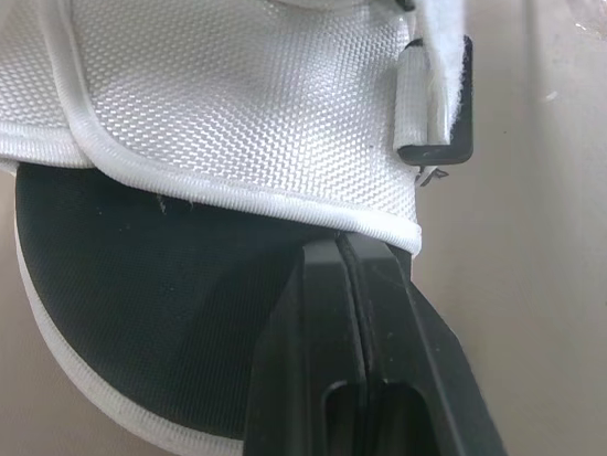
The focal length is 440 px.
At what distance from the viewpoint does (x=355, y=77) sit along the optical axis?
0.10 meters

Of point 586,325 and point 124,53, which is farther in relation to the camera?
point 586,325

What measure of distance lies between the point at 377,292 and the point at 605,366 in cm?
11.7

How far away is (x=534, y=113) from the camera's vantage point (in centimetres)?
19.5

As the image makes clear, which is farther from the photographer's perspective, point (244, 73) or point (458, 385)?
point (244, 73)

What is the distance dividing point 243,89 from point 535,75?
17.4 centimetres

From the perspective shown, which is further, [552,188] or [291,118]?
[552,188]

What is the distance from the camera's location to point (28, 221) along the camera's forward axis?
94mm

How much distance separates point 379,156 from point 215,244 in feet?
0.14

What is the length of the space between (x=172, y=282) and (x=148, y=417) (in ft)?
0.09

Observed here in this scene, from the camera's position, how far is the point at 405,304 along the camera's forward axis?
6.4 centimetres

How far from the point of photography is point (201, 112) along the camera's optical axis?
0.09 metres

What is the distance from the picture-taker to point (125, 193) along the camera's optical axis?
0.314 feet

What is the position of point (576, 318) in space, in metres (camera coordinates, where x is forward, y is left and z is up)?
(0.147, -0.093, -0.031)

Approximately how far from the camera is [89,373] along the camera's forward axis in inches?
3.38

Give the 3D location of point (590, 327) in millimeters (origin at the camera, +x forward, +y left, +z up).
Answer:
(145, -97, -34)

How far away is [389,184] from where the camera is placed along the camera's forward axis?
100 mm
